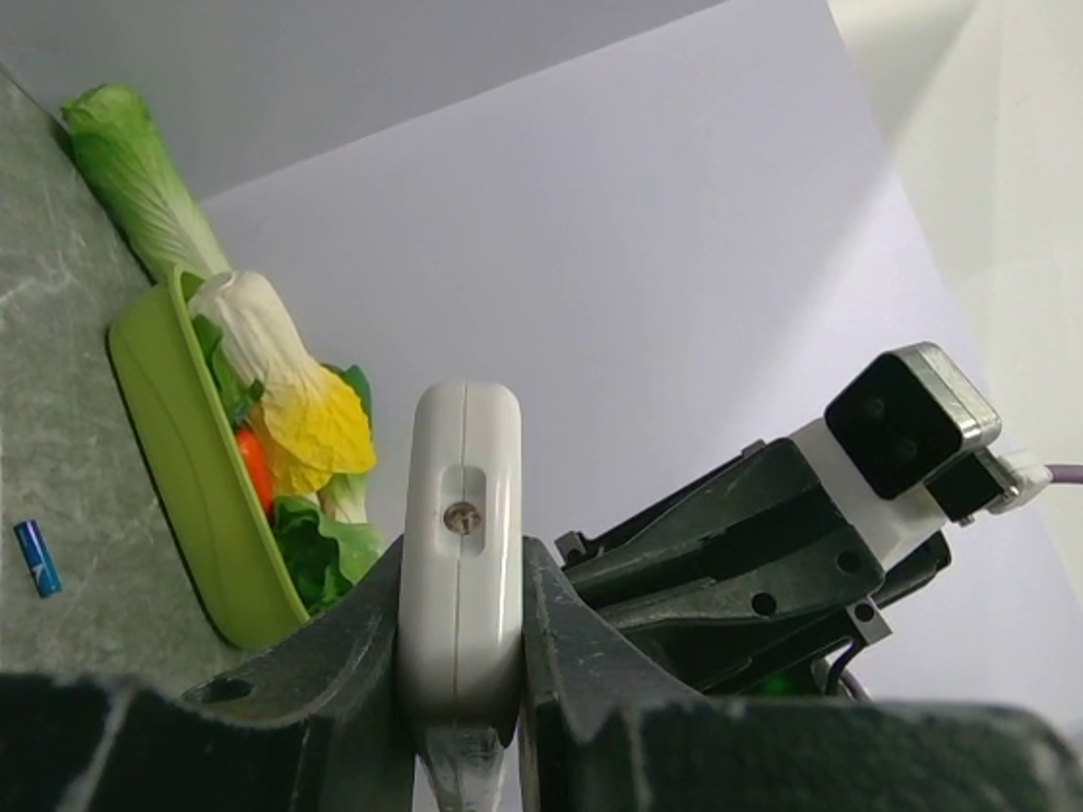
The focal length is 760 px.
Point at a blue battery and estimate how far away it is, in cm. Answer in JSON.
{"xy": [28, 531], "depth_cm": 41.9}
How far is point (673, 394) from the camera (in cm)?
88.0
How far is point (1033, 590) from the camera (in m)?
0.863
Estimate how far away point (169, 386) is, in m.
0.603
